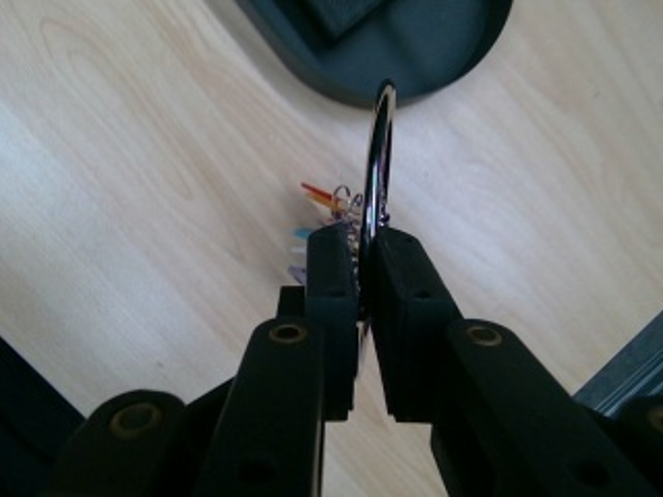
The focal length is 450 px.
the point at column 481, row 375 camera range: 6 cm
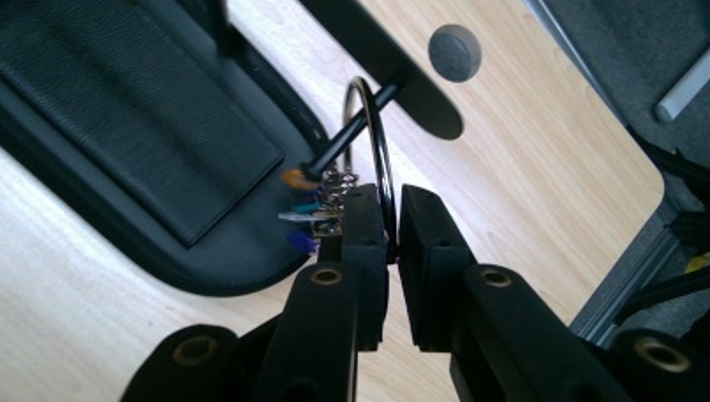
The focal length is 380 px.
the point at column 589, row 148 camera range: 36 cm
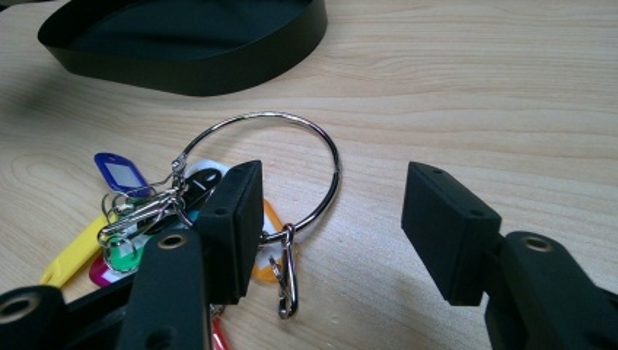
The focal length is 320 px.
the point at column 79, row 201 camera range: 19 cm
